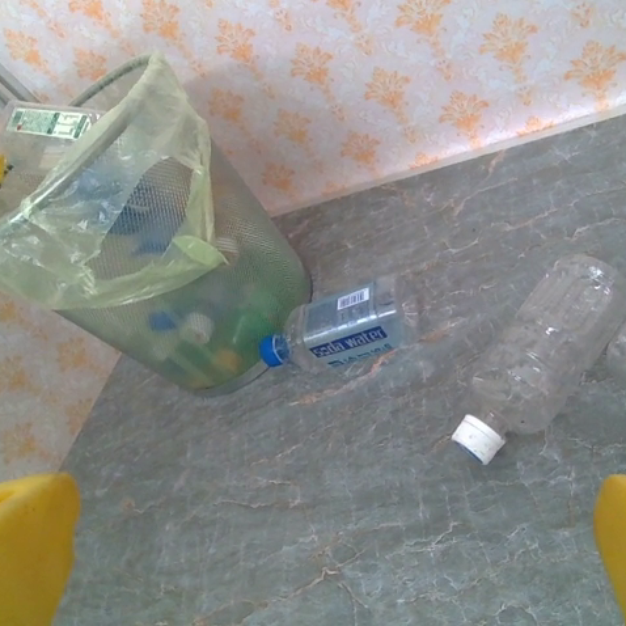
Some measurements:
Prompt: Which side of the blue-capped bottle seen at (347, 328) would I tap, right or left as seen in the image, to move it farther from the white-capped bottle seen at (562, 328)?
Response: right

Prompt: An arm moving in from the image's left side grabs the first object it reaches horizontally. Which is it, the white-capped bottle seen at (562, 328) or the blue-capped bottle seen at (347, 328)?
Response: the blue-capped bottle

